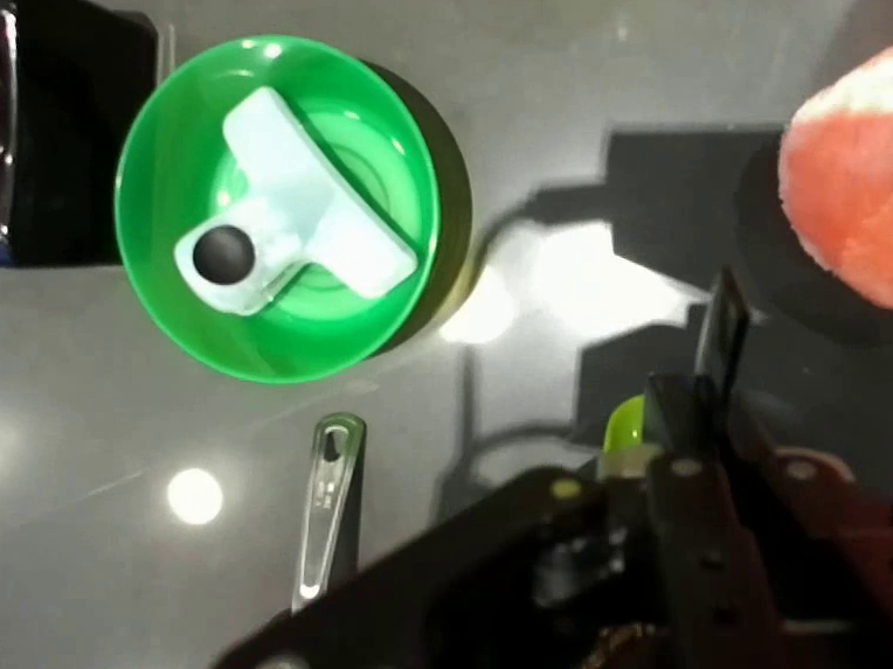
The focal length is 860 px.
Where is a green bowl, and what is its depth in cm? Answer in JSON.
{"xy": [323, 327], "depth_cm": 34.6}
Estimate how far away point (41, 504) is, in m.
0.387
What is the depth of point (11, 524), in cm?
39.0
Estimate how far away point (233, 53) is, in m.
0.300
